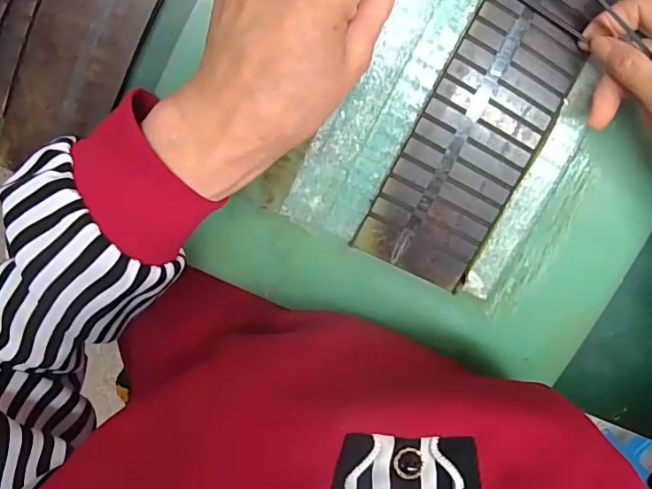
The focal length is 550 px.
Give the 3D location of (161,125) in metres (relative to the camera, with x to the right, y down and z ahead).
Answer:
(-0.069, -0.050, 0.218)

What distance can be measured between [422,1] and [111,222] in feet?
0.606

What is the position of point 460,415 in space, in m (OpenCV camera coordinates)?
(0.055, 0.071, 0.213)

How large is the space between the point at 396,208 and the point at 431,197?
0.065 feet

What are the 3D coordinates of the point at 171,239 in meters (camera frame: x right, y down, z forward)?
(-0.069, -0.002, 0.236)

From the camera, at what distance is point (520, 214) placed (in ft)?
0.971

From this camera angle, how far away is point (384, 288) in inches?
12.09

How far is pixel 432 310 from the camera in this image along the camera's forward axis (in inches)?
12.30

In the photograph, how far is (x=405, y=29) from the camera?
0.861 feet

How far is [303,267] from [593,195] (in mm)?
175

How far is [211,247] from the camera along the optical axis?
11.69 inches

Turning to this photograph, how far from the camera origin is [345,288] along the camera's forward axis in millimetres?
306

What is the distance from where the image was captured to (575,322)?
12.67 inches

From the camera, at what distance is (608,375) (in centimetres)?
34.1

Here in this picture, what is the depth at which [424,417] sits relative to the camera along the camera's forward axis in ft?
0.684
